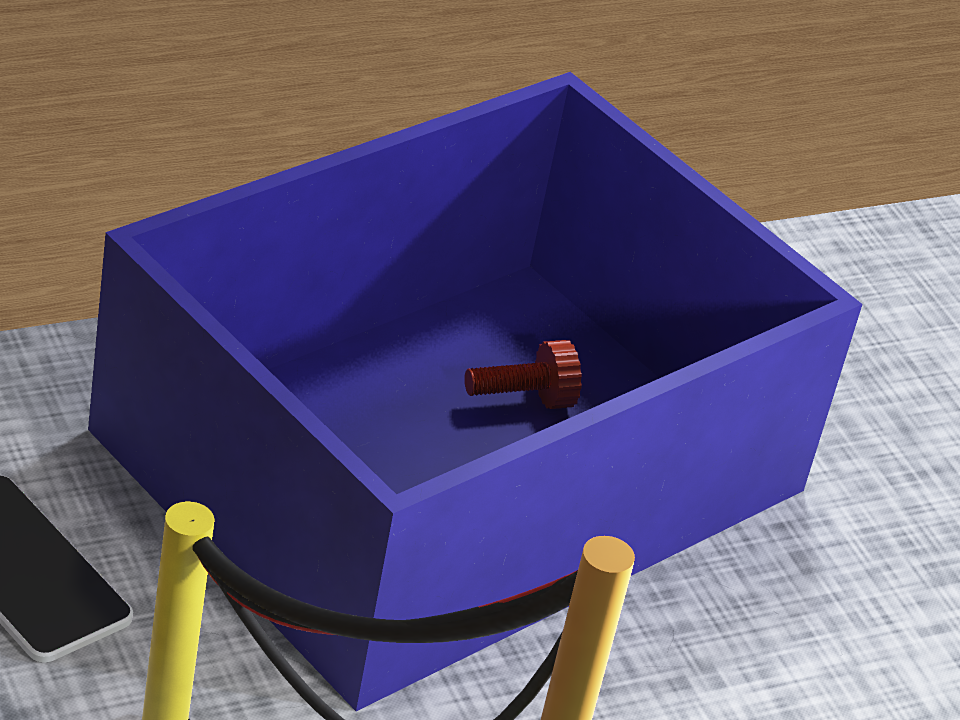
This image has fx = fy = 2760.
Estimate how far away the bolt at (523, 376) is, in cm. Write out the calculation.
Physical size ~ 8.1 cm
Opposite edges: (464, 381), (580, 372)
Size in pixels = sqrt((580 - 464)**2 + (381 - 372)**2) = 116 px
Depth = focal length * physical size / size in pixels = 2760 * 8.1 / 116 = 192.7 cm
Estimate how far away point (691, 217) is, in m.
1.921
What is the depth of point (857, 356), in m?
2.068
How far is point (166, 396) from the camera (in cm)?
177.2
